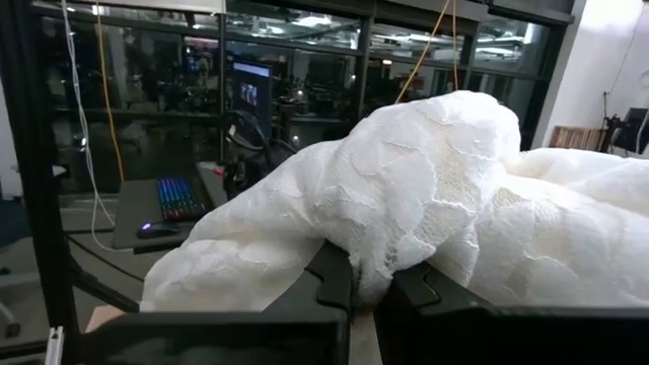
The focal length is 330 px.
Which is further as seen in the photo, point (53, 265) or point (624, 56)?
point (624, 56)

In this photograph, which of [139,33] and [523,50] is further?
[523,50]

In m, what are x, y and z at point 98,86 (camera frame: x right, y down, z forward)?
(-2.259, -0.929, 3.152)

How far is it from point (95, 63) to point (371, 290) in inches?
155.08

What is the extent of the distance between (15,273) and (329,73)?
126.81 inches

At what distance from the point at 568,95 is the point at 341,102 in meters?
3.35

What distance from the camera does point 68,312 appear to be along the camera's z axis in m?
0.67

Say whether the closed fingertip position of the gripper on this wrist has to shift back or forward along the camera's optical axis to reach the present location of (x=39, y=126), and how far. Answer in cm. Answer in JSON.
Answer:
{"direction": "forward", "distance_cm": 43.8}

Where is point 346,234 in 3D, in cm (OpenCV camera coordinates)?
(0.4, 1.4, 8.6)

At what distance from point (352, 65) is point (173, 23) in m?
1.91

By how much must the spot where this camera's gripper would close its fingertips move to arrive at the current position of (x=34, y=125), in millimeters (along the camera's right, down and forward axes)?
(-506, -114, 432)

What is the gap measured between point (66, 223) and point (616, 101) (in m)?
6.95

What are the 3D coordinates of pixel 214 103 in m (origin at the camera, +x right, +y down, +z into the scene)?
(-1.250, -0.840, 3.503)

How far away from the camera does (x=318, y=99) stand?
3.85 m

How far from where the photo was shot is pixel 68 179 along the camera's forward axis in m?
3.26

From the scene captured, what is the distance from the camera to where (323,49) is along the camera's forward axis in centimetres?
366.7

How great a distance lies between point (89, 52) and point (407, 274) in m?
3.97

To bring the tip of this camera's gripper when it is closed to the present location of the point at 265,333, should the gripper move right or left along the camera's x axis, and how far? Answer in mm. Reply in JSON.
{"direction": "left", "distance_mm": 17}

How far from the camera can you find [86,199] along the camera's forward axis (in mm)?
3295

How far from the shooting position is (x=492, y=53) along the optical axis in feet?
14.52

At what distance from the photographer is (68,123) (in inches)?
123.00

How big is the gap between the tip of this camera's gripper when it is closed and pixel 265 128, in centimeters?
116.1

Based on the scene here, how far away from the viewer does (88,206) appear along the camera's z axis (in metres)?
3.20

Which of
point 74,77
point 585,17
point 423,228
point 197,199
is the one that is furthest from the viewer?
point 585,17

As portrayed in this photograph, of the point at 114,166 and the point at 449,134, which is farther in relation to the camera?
the point at 114,166

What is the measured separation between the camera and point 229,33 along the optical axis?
131.98 inches

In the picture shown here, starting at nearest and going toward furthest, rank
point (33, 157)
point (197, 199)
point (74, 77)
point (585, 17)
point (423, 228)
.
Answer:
point (423, 228), point (33, 157), point (197, 199), point (74, 77), point (585, 17)
